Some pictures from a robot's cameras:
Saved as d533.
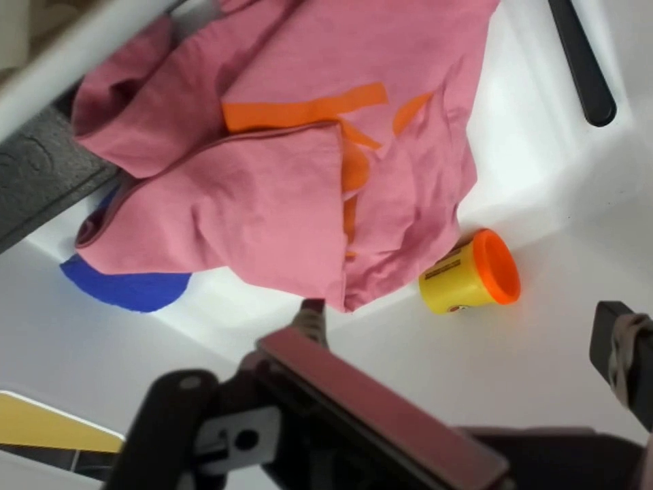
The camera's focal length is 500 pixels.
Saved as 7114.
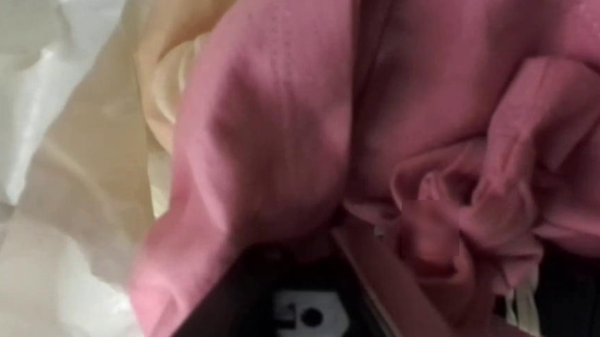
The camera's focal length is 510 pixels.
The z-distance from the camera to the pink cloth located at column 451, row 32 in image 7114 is 11.9 centimetres.
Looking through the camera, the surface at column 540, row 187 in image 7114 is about 11.8 centimetres away.
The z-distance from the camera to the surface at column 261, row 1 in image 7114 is 11.7 centimetres.
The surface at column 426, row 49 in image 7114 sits 12.2 centimetres from the camera.
